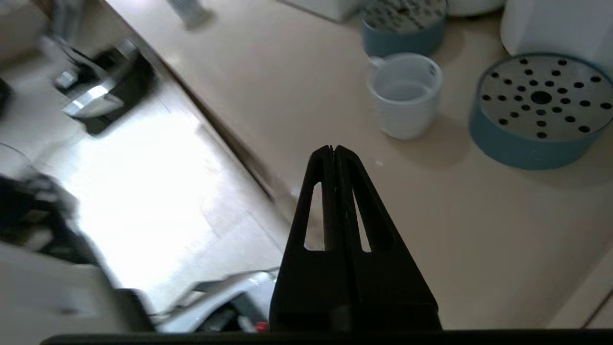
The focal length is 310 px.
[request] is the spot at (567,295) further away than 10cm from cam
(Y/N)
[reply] Y
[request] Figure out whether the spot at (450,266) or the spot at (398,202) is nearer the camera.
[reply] spot at (450,266)
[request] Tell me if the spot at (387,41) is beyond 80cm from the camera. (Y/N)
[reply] N
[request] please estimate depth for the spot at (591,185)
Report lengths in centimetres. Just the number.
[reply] 30.3
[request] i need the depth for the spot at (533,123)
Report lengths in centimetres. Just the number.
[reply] 30.5
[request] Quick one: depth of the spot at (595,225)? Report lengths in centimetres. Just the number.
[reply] 28.4
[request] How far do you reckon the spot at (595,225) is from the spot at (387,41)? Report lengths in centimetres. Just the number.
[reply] 32.2
